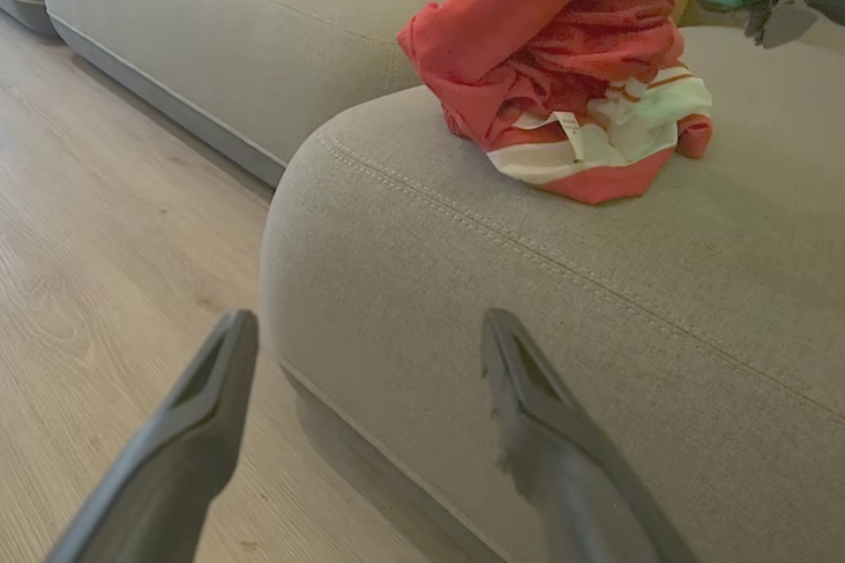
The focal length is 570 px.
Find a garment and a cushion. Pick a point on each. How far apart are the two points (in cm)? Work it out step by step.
Garment: at (544, 53), depth ~ 34.3 cm
Cushion: at (785, 313), depth ~ 30.4 cm
Difference in the image plane ~ 19.8 cm
Depth difference = 34.3 - 30.4 = 3.9 cm
Straight-line distance = sqrt(difference in the image plane**2 + depth difference**2) = sqrt(19.8**2 + 3.9**2) = 20.2 cm
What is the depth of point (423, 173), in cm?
40.3
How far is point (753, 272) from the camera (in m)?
0.321
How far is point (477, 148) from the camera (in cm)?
40.9
